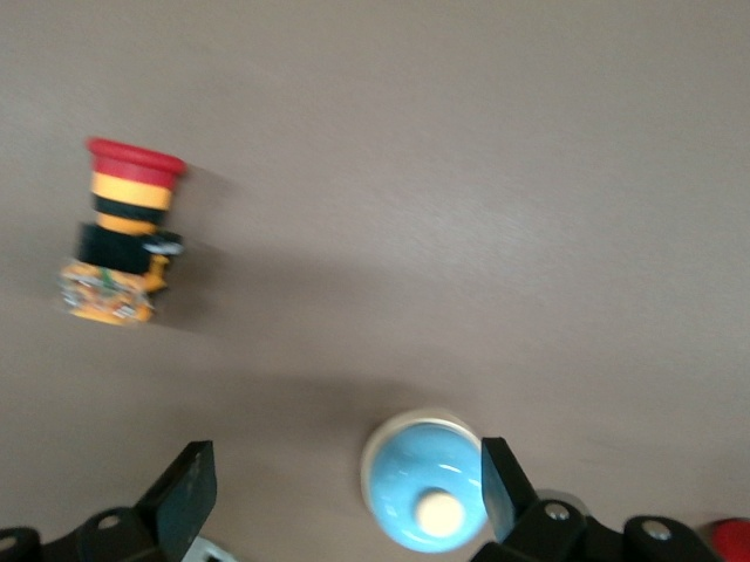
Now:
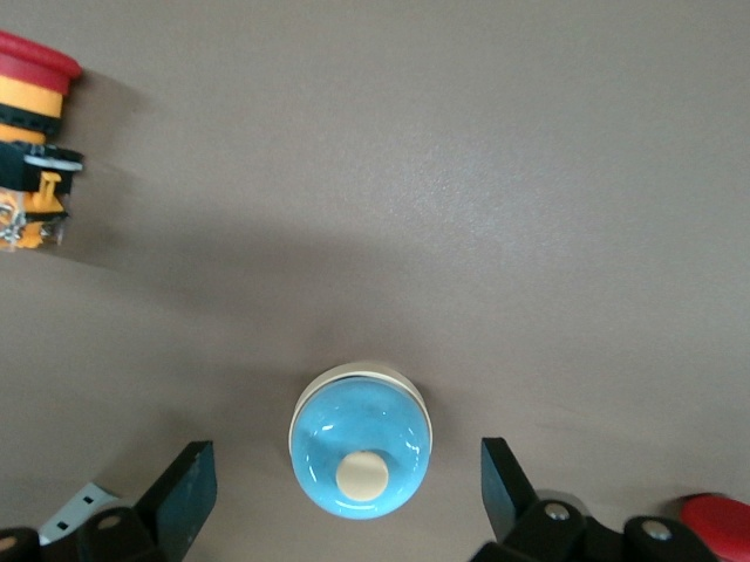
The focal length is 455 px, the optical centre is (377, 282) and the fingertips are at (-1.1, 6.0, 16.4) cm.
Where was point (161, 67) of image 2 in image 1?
[248, 159]
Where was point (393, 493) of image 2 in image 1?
[465, 526]
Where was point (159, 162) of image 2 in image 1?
[247, 239]
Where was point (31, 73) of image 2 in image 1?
[149, 176]
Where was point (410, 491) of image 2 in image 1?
[480, 522]
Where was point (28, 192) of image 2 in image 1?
[141, 274]
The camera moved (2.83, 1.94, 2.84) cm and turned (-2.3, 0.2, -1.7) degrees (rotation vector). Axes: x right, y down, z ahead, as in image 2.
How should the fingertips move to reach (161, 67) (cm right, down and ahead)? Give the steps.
Match in image 1: (248, 159)
Lens distortion: small
Corrected for the turn = (248, 159) rotated by (2.3, -0.2, 1.7) degrees = (249, 135)
Disparity in x = 249 - 161 = 88 px
Pixels from centre = 249 - 377 = -128 px
Depth = (focal length * move right - pixels from centre * move ahead) / disparity = (455 * 2.83 - (-128) * 2.84) / 88 = (1287.65 - (-363.52)) / 88 = 1651.17 / 88 = 18.8 cm
Right of the camera = (x - centre x) * depth / focal length = (161 - 377) * 18.8 / 455 = -8.9 cm
Down from the camera = (y - centre y) * depth / focal length = (67 - 282) * 18.8 / 455 = -8.9 cm
Offset = (right, down, depth) - fingertips = (-8.9, -8.9, 18.8) - (-1.1, 6.0, 16.4) = (-7.8, -14.9, 2.4) cm
Is that point where the fingertips would close? no
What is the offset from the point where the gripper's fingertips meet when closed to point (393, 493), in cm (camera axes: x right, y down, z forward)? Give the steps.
Match in image 1: (465, 526)
Lens distortion: small
Corrected for the turn = (465, 526) rotated by (2.3, -0.2, 1.7) degrees = (455, 505)
Disparity in x = 455 - 393 = 62 px
Pixels from centre = 455 - 377 = 78 px
Depth = (focal length * move right - pixels from centre * move ahead) / disparity = (455 * 2.83 - 78 * 2.84) / 62 = (1287.65 - 221.52) / 62 = 1066.13 / 62 = 17.2 cm
Right of the camera = (x - centre x) * depth / focal length = (393 - 377) * 17.2 / 455 = 0.6 cm
Down from the camera = (y - centre y) * depth / focal length = (493 - 282) * 17.2 / 455 = 8.0 cm
Offset = (right, down, depth) - fingertips = (0.6, 8.0, 17.2) - (-1.1, 6.0, 16.4) = (1.7, 2.0, 0.8) cm
Is that point where the fingertips would close? no
